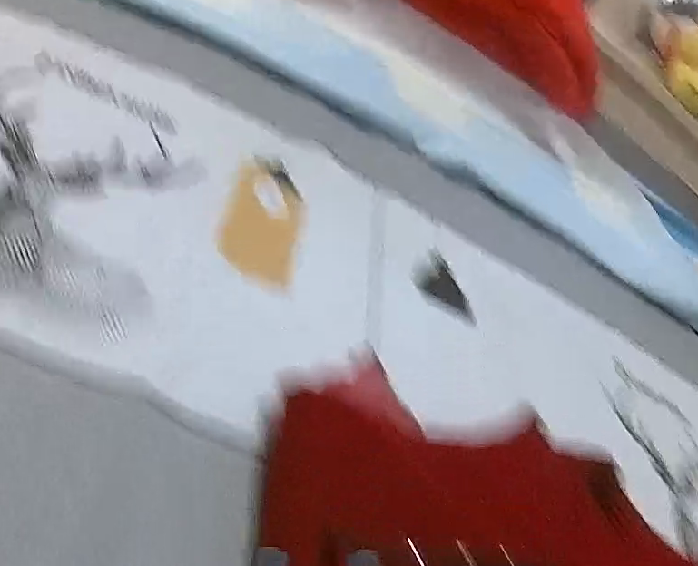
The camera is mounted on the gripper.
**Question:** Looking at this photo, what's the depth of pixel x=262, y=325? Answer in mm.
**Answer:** Roughly 406 millimeters from the viewpoint.

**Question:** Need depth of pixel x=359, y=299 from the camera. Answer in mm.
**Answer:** About 474 millimeters.

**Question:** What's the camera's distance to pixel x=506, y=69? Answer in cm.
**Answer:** Close to 79.2 centimeters.

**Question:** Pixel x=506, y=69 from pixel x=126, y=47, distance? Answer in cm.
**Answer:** Roughly 46.6 centimeters in a straight line.

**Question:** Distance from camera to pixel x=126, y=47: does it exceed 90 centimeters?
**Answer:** No

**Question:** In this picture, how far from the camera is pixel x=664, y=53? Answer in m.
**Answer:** Roughly 1.378 meters.

